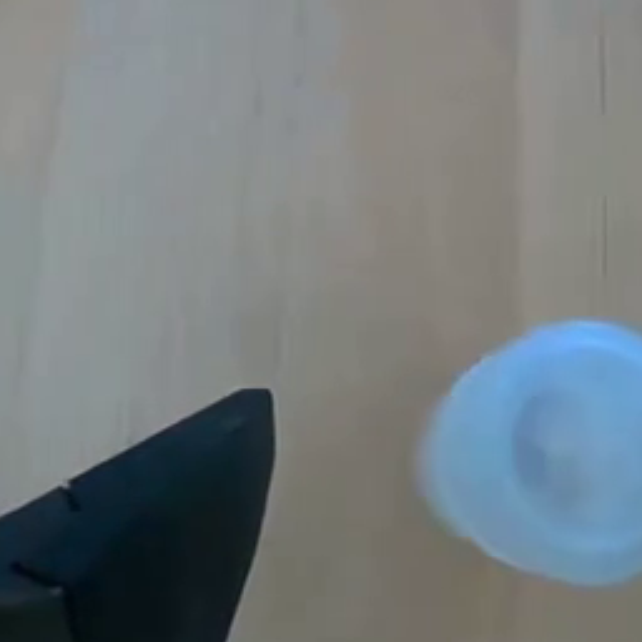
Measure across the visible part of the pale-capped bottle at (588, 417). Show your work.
Real size ~ 3.2 cm
Endpoints: (522, 568), (628, 329)
Apparent size = sqrt((628 - 522)**2 + (568 - 329)**2) = 261 px
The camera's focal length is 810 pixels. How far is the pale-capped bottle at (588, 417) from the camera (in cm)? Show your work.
Distance from the camera = focal length * real size / apparent size = 810 * 3.2 / 261 = 9.9 cm
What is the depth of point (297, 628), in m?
0.144
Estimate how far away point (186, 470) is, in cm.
7.9
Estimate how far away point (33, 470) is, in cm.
14.5
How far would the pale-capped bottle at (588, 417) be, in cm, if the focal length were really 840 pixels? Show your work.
Distance from the camera = focal length * real size / apparent size = 840 * 3.2 / 261 = 10.3 cm
